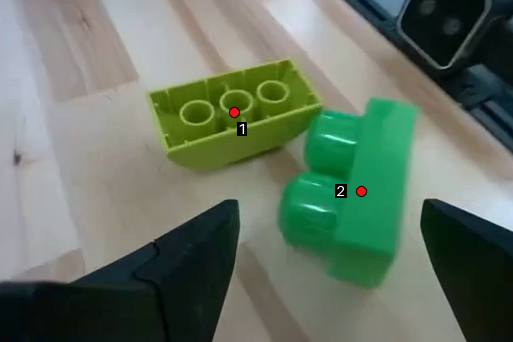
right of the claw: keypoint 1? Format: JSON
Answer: {"estimate": false}
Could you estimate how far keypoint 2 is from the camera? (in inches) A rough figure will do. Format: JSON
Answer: {"estimate_in": 4}
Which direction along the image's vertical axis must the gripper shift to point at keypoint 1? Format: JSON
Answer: {"estimate": "up"}
